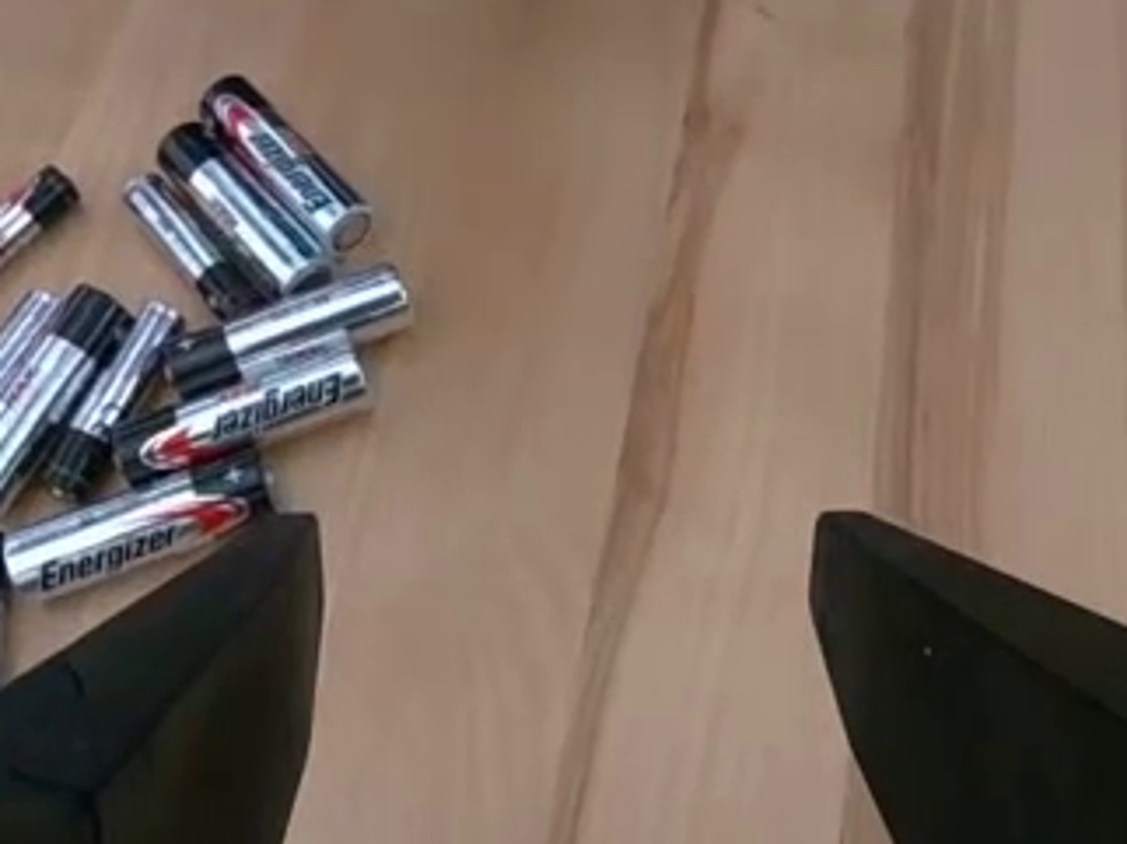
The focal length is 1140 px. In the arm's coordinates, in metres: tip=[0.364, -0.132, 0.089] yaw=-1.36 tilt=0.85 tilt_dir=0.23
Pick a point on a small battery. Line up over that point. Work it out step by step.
Small battery: at (155, 523)
Where the gripper would land: (536, 763)
Gap right in the picture ≈ -0.070 m
Gap up in the picture ≈ 0.042 m
Picture right, in the arm's axes = (cos(yaw), sin(yaw)) = (cos(-1.36), sin(-1.36)) = (0.209, -0.978)
Picture up, in the arm's axes = (-sin(yaw), cos(yaw)) = (0.978, 0.209)
Move = gap right * picture right + gap up * picture up = -0.070 * (0.209, -0.978) + 0.042 * (0.978, 0.209) = (0.026, 0.077) m
Goal = tip + move = (0.364, -0.132) + (0.026, 0.077) = (0.390, -0.055) m
Length of the move = sqrt(0.026^2 + 0.077^2) = 0.081 m
Already lined up (within 0.02 m)? 0.081 >= 0.02, so no
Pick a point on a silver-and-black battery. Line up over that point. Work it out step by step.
Silver-and-black battery: at (271, 239)
Where the gripper would land: (536, 763)
Gap right in the picture ≈ -0.053 m
Gap up in the picture ≈ 0.102 m
Picture right, in the arm's axes = (cos(yaw), sin(yaw)) = (cos(-1.36), sin(-1.36)) = (0.209, -0.978)
Picture up, in the arm's axes = (-sin(yaw), cos(yaw)) = (0.978, 0.209)
Move = gap right * picture right + gap up * picture up = -0.053 * (0.209, -0.978) + 0.102 * (0.978, 0.209) = (0.089, 0.073) m
Goal = tip + move = (0.364, -0.132) + (0.089, 0.073) = (0.453, -0.059) m
Length of the move = sqrt(0.089^2 + 0.073^2) = 0.115 m
Already lined up (within 0.02 m)? 0.115 >= 0.02, so no
